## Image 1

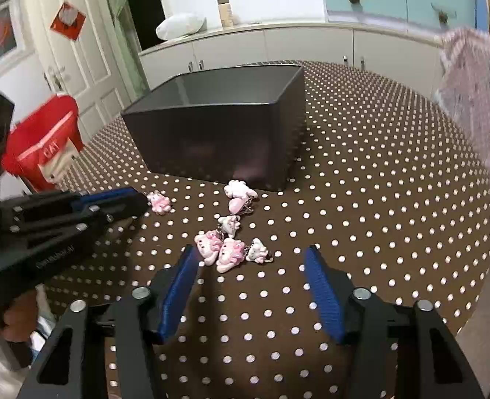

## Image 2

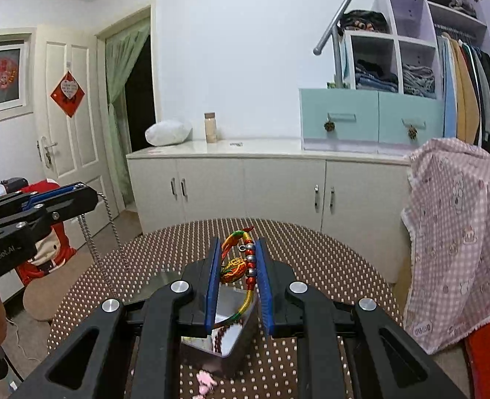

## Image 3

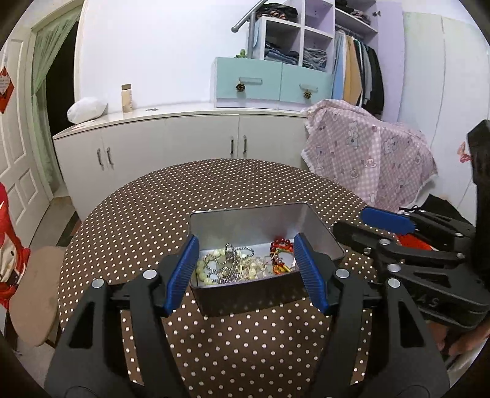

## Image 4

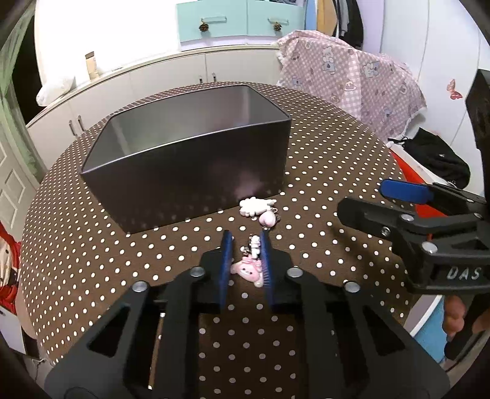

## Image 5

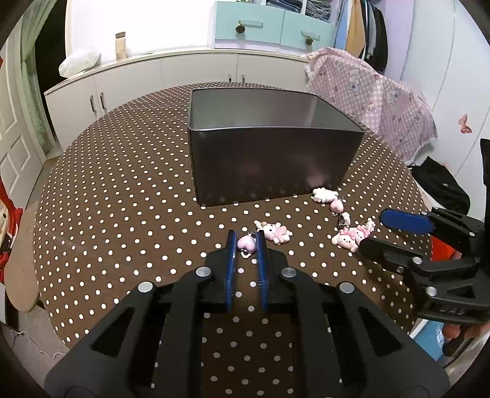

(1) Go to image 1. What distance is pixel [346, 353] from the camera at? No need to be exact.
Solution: 8 centimetres
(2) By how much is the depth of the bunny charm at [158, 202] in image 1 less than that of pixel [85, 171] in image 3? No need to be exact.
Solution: 63 centimetres
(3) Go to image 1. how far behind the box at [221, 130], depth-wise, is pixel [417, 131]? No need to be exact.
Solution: 4 centimetres
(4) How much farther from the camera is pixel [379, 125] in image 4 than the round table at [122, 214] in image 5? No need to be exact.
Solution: 62 centimetres
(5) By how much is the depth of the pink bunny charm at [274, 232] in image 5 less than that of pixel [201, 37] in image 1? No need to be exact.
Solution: 74 centimetres
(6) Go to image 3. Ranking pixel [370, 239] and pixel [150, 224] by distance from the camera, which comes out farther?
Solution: pixel [150, 224]
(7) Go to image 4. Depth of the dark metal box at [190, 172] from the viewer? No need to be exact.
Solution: 11 centimetres
